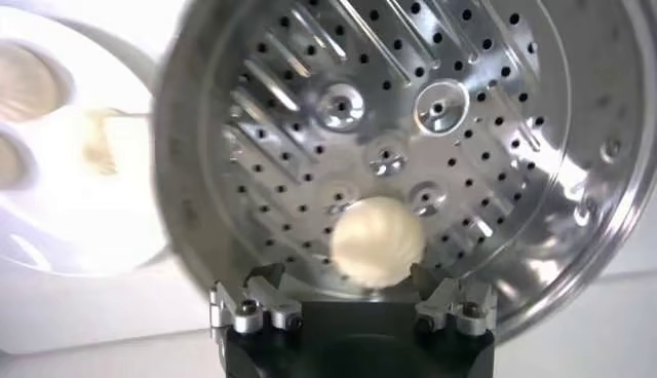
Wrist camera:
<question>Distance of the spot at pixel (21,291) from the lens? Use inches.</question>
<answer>19.0</answer>
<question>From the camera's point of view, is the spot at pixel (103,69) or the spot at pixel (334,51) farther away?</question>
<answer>spot at pixel (103,69)</answer>
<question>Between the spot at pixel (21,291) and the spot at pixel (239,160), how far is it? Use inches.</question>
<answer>18.1</answer>
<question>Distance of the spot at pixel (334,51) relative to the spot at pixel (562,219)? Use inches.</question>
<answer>8.3</answer>
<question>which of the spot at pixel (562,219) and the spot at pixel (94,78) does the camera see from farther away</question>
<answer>spot at pixel (94,78)</answer>
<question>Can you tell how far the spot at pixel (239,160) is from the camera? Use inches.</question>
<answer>10.5</answer>
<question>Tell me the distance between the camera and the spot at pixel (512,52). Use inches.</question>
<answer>9.3</answer>
